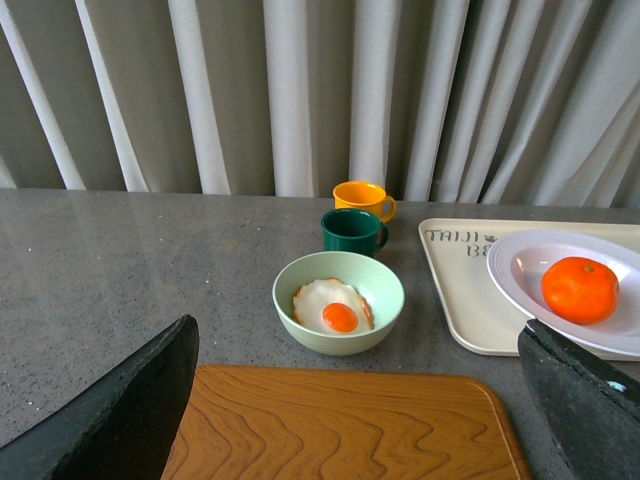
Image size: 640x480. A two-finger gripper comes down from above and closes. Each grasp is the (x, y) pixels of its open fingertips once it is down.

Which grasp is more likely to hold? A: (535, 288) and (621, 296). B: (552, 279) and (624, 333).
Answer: A

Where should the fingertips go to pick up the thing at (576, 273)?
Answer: [[534, 276], [626, 311]]

